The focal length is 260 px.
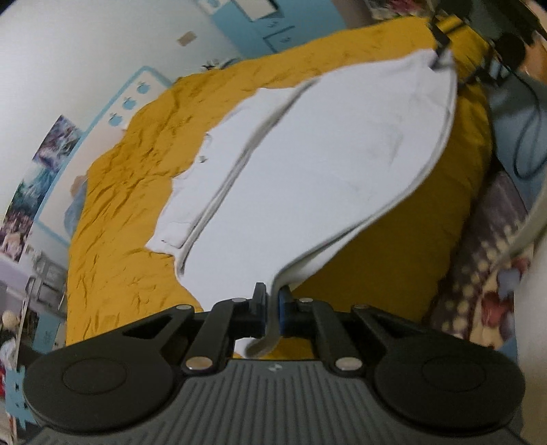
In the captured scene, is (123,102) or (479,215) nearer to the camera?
(479,215)

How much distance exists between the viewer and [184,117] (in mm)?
1066

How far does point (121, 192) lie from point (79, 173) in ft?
2.91

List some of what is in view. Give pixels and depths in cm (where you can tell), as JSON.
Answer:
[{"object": "mustard-yellow bed cover", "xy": [130, 192]}, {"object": "white garment", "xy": [325, 178]}, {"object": "white wall", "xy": [85, 62], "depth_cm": 128.0}]

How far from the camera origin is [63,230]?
1.54m

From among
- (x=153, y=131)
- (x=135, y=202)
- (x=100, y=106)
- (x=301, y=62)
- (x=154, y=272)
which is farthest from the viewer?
(x=100, y=106)

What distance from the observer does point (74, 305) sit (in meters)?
0.75

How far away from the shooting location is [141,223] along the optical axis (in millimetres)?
654

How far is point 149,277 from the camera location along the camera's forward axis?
44.2 cm

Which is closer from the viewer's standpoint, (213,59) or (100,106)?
(100,106)

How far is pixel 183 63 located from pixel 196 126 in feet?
5.09

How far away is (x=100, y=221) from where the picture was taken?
1108mm

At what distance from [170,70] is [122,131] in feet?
2.20

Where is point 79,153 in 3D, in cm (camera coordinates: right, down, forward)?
(-153.6, -57.4, 149.6)

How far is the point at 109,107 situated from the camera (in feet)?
5.04

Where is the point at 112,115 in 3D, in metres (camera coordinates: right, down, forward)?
(-1.280, -0.879, 1.569)

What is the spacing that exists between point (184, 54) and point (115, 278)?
2079 millimetres

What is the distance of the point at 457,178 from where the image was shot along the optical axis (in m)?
0.23
